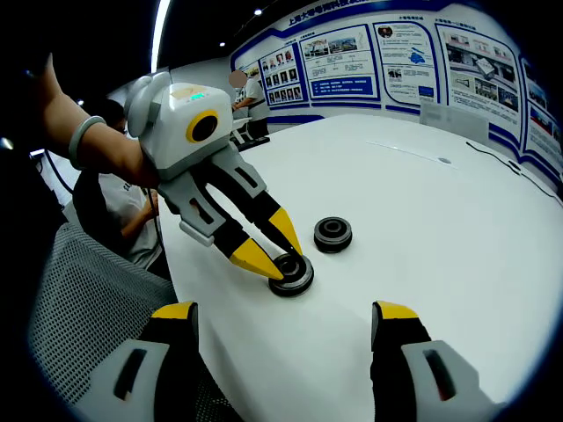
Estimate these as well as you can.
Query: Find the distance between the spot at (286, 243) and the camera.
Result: That's 16.6 cm.
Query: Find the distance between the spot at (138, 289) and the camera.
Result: That's 15.2 cm.
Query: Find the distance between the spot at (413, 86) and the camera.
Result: That's 123.9 cm.
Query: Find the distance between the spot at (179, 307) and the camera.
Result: That's 9.4 cm.
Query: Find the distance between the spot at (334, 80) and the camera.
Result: That's 191.8 cm.
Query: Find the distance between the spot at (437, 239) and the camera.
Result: That's 17.0 cm.
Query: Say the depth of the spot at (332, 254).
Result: Roughly 19.4 cm from the viewpoint.
